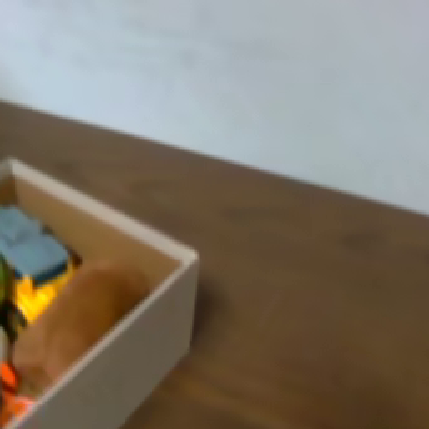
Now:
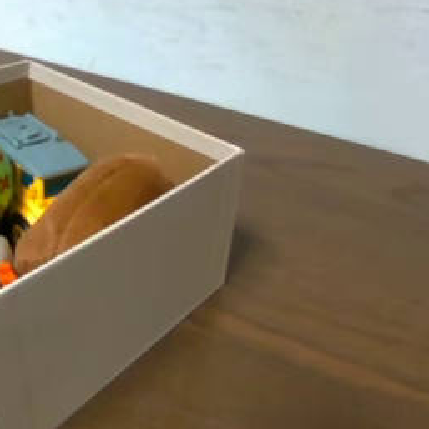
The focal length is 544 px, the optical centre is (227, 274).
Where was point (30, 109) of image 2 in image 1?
[15, 201]
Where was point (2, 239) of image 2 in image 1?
[0, 332]
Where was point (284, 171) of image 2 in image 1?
[244, 221]
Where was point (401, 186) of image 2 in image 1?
[349, 230]
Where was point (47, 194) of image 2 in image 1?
[35, 288]
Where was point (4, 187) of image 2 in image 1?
out of view
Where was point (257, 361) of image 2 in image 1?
[217, 422]
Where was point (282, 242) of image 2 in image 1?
[241, 301]
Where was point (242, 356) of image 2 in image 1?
[204, 418]
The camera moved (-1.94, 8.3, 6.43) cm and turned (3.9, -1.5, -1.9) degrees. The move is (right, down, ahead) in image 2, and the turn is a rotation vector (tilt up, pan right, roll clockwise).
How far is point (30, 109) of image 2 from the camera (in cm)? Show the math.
Match in image 1: (15, 201)
Lens distortion: small
With the camera's turn undone = (15, 201) rotated by (-3.9, 1.5, 1.9) degrees = (35, 232)
Disparity in y = 232 - 109 = 123 px
Pixels from centre = 232 - 274 = -42 px
Depth = (focal length * move down - pixels from centre * move ahead) / disparity = (544 * 8.3 - (-42) * 6.43) / 123 = (4515.2 - (-270.06)) / 123 = 4785.26 / 123 = 38.9 cm
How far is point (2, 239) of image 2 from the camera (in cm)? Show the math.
Match in image 1: (0, 332)
Lens distortion: small
With the camera's turn undone = (0, 332) rotated by (-3.9, 1.5, 1.9) degrees = (12, 362)
Disparity in y = 362 - 239 = 123 px
Pixels from centre = 362 - 274 = 88 px
Depth = (focal length * move down - pixels from centre * move ahead) / disparity = (544 * 8.3 - 88 * 6.43) / 123 = (4515.2 - 565.84) / 123 = 3949.36 / 123 = 32.1 cm
